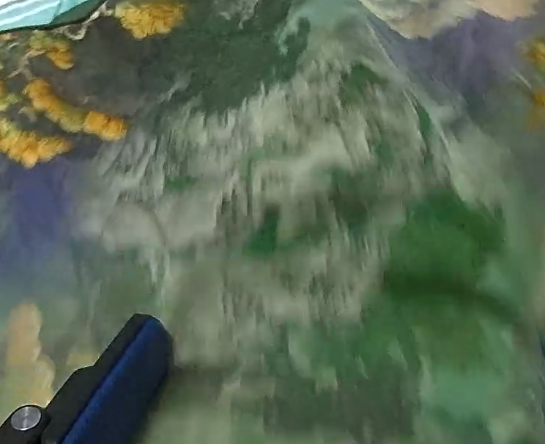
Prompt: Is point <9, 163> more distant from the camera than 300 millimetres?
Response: No.

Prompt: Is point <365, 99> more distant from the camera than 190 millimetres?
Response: No.

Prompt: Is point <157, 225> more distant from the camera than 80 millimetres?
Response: Yes.

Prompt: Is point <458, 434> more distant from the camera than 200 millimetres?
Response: No.

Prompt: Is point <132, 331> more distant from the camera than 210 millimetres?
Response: No.

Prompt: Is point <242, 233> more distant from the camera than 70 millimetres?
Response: Yes.

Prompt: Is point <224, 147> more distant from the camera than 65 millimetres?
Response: Yes.

